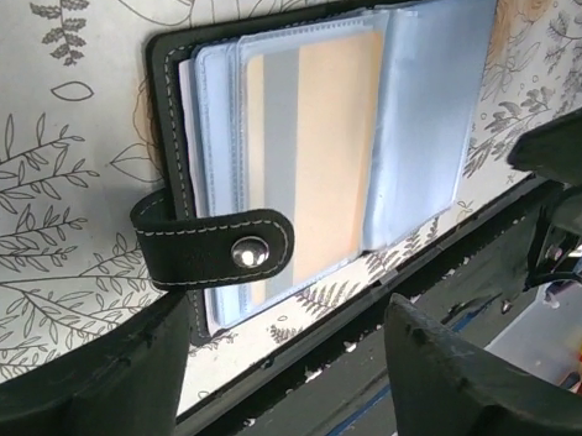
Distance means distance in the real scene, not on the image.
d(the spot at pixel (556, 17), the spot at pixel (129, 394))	27 centimeters.
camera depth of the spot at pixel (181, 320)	13 centimeters.
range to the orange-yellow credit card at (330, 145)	18 centimeters.
